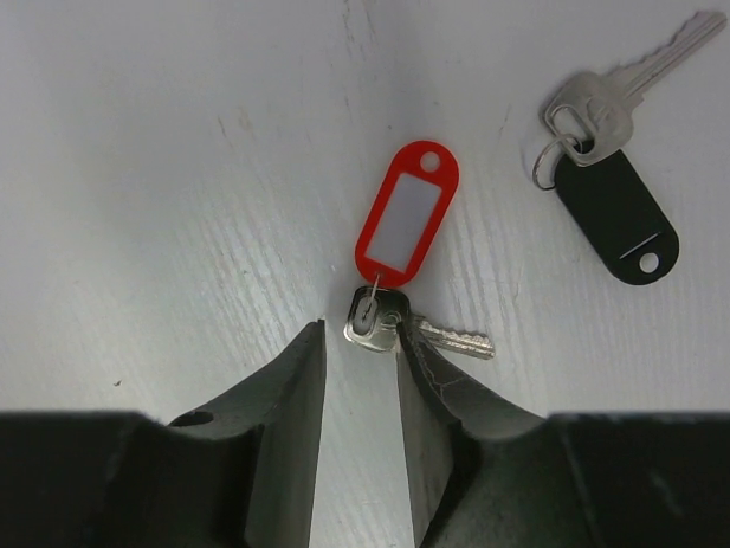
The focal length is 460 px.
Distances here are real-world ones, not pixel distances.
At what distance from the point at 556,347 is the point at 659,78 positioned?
89 mm

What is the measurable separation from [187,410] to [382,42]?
14.7cm

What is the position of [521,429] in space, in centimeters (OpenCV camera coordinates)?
(2.3, 2.3, 6.6)

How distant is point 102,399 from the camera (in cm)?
17.8

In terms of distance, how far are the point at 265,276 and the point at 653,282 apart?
128 mm

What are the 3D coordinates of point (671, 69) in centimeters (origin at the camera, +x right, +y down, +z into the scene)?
(8.8, -5.9, 13.2)

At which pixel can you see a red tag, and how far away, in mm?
(405, 224), 151 mm

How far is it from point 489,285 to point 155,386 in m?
0.129

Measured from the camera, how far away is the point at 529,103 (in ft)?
0.452

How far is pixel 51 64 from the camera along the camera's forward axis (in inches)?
5.63

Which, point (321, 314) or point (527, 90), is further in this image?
point (321, 314)

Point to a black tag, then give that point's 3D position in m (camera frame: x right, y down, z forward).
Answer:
[615, 211], at (0.077, -0.019, 0.141)

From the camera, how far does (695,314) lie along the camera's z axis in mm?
154

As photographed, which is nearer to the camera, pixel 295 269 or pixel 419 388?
pixel 419 388

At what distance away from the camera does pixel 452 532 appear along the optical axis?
0.218 ft

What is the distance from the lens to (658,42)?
5.15 inches

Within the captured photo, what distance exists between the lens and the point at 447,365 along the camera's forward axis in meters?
0.105

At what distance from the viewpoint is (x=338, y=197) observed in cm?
15.0

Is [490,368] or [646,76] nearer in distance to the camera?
[646,76]
